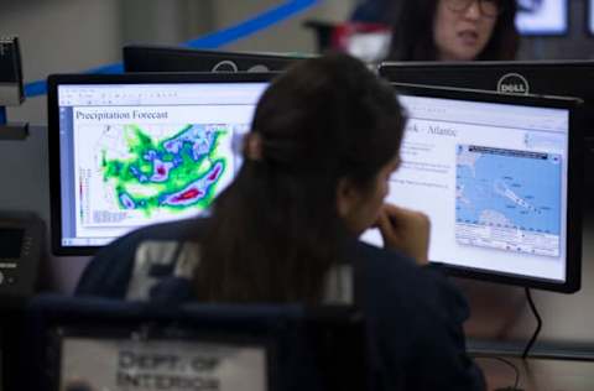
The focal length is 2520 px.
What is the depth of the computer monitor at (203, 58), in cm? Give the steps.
Opposite edges: (122, 58), (305, 58)
Real span ≈ 33.6 cm
Span in the image = 305 − 122 = 183 px
Distance from the camera = focal length × real span / span in the image = 2520 × 33.6 / 183 = 462.7 cm
